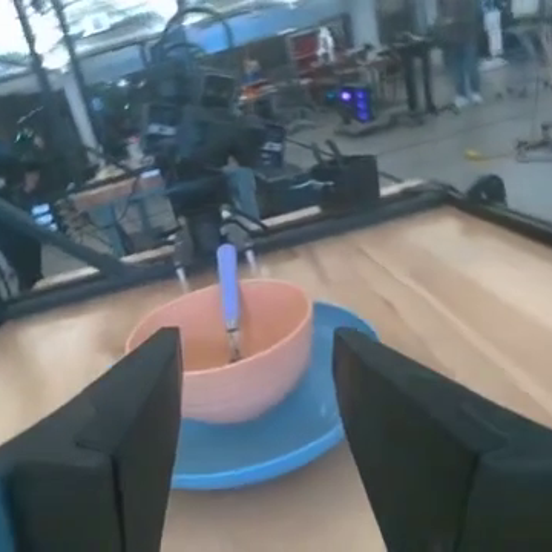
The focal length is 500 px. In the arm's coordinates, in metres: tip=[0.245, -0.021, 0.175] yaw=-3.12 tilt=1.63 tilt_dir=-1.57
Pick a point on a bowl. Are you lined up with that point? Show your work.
Bowl: pixel (223, 348)
Where the gripper would land if lowered straight down: below the picture
Gap right in the picture ≈ -0.036 m
Gap up in the picture ≈ 0.321 m
Picture right, in the arm's axes = (cos(yaw), sin(yaw)) = (cos(-3.12), sin(-3.12)) = (-1.000, -0.022)
Picture up, in the arm's axes = (-sin(yaw), cos(yaw)) = (0.022, -1.000)
Move = gap right · picture right + gap up · picture up = -0.036 · (-1.000, -0.022) + 0.321 · (0.022, -1.000) = (0.043, -0.320) m
Goal = tip + move = (0.245, -0.021) + (0.043, -0.320) = (0.288, -0.341) m
Distance to move = √(0.043² + (-0.320)²) = 0.323 m
Lined up (within 0.02 m)? 0.323 ≥ 0.02, so no
